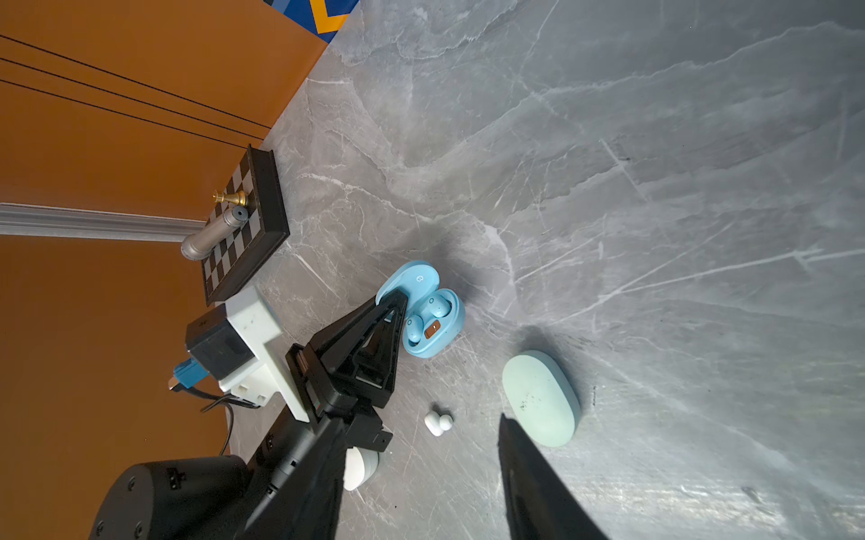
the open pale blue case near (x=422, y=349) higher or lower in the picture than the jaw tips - higher
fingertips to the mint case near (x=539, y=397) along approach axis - 9 centimetres
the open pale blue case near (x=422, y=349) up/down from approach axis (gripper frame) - down by 7 centimetres
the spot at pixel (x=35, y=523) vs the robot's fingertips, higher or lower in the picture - lower
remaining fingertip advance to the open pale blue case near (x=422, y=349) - 12 centimetres
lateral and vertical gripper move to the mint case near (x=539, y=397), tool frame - right by 8 centimetres, then down by 8 centimetres
